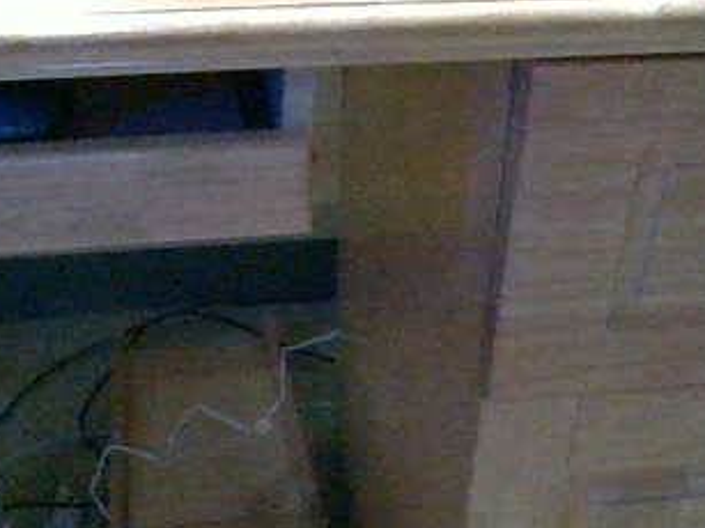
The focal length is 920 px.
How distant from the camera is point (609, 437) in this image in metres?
0.560

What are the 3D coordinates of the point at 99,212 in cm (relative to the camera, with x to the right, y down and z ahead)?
(-11.6, -2.3, 41.4)

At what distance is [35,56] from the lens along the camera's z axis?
1.257 ft

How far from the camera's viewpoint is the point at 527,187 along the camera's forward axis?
46.3 centimetres

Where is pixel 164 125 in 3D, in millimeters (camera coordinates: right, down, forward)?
(-90, -66, 435)

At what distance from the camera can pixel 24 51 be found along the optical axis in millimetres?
382

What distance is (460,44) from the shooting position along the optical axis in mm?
415

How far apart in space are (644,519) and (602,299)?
18.5 cm

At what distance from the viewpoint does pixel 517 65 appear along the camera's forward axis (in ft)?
1.464

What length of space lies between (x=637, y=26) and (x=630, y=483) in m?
0.296

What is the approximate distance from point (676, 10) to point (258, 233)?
21.2 cm

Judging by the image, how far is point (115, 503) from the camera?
1079 millimetres

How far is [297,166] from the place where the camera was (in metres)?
0.427

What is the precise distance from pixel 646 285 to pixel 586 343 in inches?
1.77

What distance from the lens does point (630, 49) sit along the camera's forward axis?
16.92 inches

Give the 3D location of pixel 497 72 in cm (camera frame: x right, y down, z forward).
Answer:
(7.2, -9.5, 47.1)

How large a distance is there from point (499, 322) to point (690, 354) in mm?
121

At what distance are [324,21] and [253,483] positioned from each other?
81.9 cm
